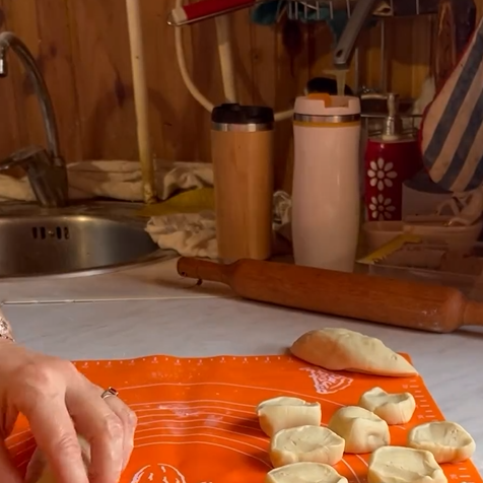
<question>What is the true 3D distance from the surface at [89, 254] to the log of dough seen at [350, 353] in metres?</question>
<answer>0.77</answer>
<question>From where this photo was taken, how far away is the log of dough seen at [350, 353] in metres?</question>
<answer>1.23</answer>
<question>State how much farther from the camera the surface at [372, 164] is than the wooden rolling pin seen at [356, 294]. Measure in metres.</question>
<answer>0.23</answer>
